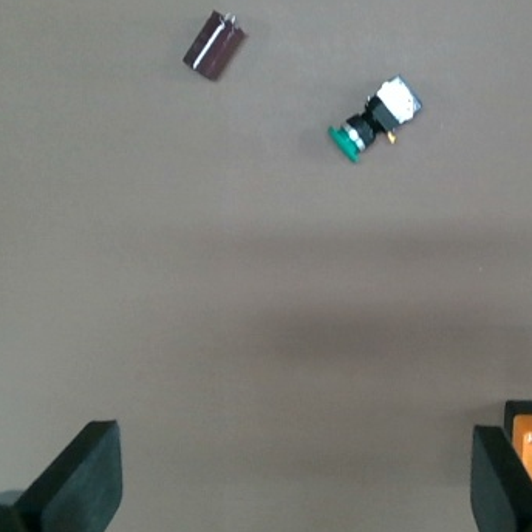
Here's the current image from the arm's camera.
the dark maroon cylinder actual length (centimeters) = 5.7
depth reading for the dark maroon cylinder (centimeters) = 50.4
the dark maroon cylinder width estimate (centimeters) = 3.4
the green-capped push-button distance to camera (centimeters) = 51.6
